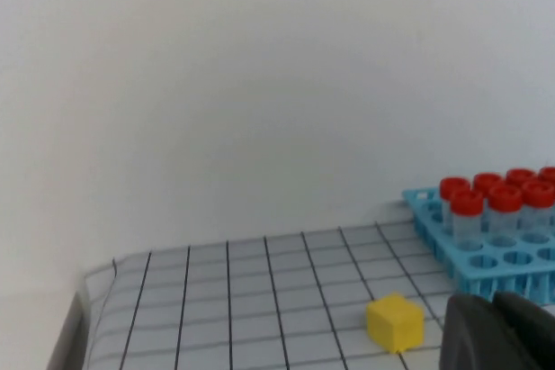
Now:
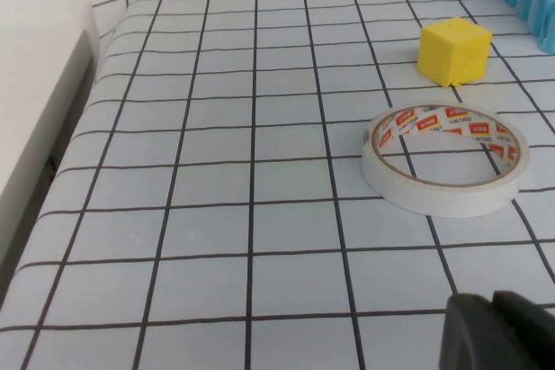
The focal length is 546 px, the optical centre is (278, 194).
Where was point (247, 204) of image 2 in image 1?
out of view
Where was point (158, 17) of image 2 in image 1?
[144, 289]
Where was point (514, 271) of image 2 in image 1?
out of view
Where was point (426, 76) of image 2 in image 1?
[376, 344]
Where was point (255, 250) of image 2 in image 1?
out of view
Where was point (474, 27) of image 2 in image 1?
[408, 304]
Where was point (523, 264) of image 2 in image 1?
out of view
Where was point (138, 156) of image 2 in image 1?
out of view
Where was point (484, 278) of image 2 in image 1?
out of view
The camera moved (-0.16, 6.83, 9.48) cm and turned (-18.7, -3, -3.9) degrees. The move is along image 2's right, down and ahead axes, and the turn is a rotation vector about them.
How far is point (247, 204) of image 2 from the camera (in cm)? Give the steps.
In image 1: out of view, so can't triangulate
Depth ≈ 32.7 cm
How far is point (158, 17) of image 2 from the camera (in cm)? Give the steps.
In image 1: (144, 289)
Lens distortion: small
With the camera's turn undone = (144, 289) rotated by (18.7, 3, 3.9) degrees = (174, 101)
Parallax in y = 101 − 17 = 84 px
Pixels from centre = 101 − 194 = -93 px
Depth = (focal length × move down − pixels from centre × move ahead) ÷ parallax = (546 × 6.83 − (-93) × 9.48) ÷ 84 = (3729.18 − (-881.64)) ÷ 84 = 4610.82 ÷ 84 = 54.9 cm
